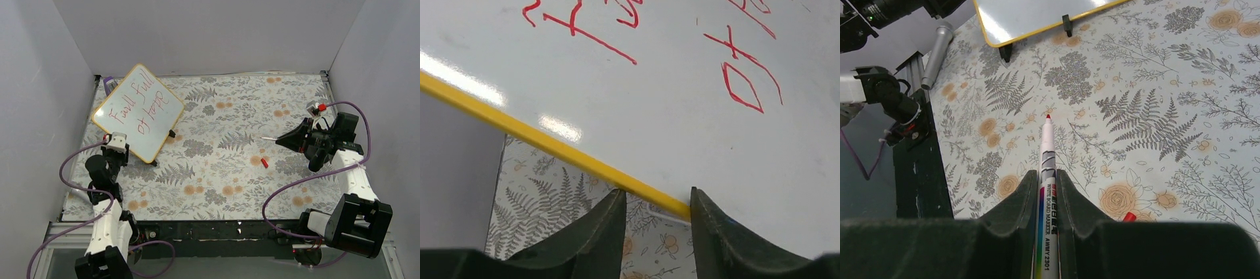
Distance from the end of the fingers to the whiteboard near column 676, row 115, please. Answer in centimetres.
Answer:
Around 4.2cm.
